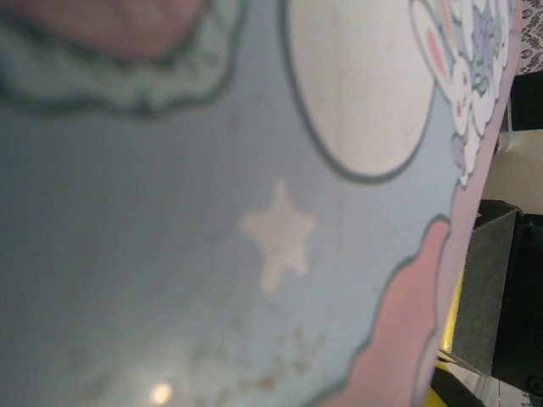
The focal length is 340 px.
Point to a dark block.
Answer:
[501, 288]

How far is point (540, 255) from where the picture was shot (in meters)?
0.13
